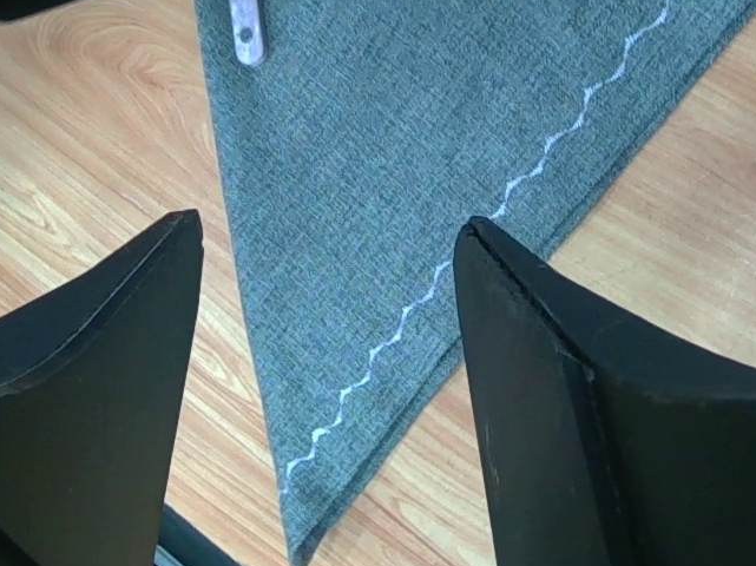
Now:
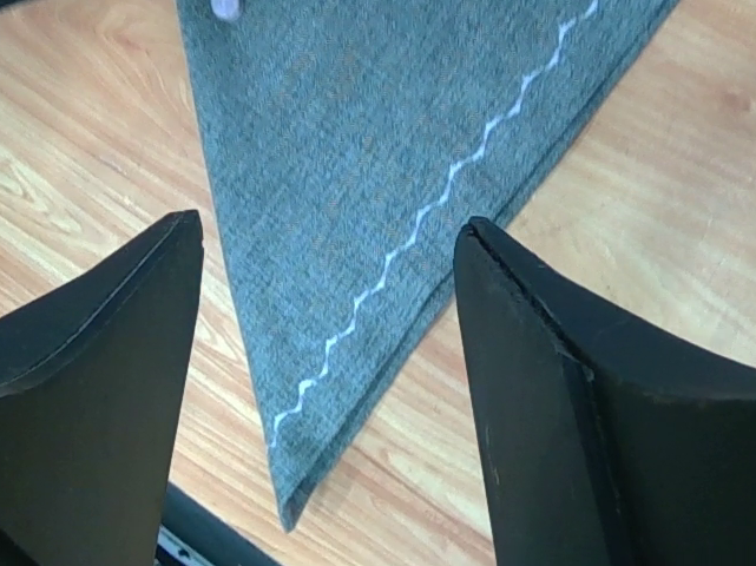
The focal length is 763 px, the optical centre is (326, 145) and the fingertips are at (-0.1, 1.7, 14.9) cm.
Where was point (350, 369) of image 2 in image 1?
[364, 420]
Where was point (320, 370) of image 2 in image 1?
[334, 419]
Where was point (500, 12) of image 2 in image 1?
[525, 71]
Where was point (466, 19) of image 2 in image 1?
[490, 76]
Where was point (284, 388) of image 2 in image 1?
[298, 435]
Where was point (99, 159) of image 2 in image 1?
[120, 195]
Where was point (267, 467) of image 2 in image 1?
[278, 510]
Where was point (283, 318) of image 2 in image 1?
[299, 365]
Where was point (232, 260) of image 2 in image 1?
[249, 304]
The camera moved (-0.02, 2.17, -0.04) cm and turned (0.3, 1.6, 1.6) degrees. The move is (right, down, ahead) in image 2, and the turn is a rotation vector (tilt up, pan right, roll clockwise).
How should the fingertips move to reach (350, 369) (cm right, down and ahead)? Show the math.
Match in image 1: (364, 420)
Lens distortion: small
With the camera's turn undone = (364, 420) rotated by (-0.3, -1.6, -1.6) degrees = (350, 423)
Parallax in y = 423 − 369 = 54 px
Pixels from centre = 423 − 145 = 278 px
Depth = (focal length × move down − pixels from centre × move ahead) ÷ parallax = (763 × 2.17 − 278 × (-0.04)) ÷ 54 = (1655.71 − (-11.12)) ÷ 54 = 1666.83 ÷ 54 = 30.9 cm
Right of the camera = (x − centre x) × depth ÷ focal length = (350 − 326) × 30.9 ÷ 763 = 1.0 cm
Down from the camera = (y − centre y) × depth ÷ focal length = (369 − 145) × 30.9 ÷ 763 = 9.1 cm
Offset = (right, down, depth) − fingertips = (1.0, 9.1, 30.9) − (-0.1, 1.7, 14.9) = (1.1, 7.4, 16.0) cm
Would the fingertips close on that exact spot? no
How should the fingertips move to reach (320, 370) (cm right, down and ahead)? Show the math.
Match in image 1: (334, 419)
Lens distortion: small
With the camera's turn undone = (334, 419) rotated by (-0.3, -1.6, -1.6) degrees = (320, 423)
Parallax in y = 423 − 370 = 53 px
Pixels from centre = 423 − 145 = 278 px
Depth = (focal length × move down − pixels from centre × move ahead) ÷ parallax = (763 × 2.17 − 278 × (-0.04)) ÷ 53 = (1655.71 − (-11.12)) ÷ 53 = 1666.83 ÷ 53 = 31.4 cm
Right of the camera = (x − centre x) × depth ÷ focal length = (320 − 326) × 31.4 ÷ 763 = -0.2 cm
Down from the camera = (y − centre y) × depth ÷ focal length = (370 − 145) × 31.4 ÷ 763 = 9.3 cm
Offset = (right, down, depth) − fingertips = (-0.2, 9.3, 31.4) − (-0.1, 1.7, 14.9) = (-0.1, 7.6, 16.5) cm
Would the fingertips close on that exact spot? no
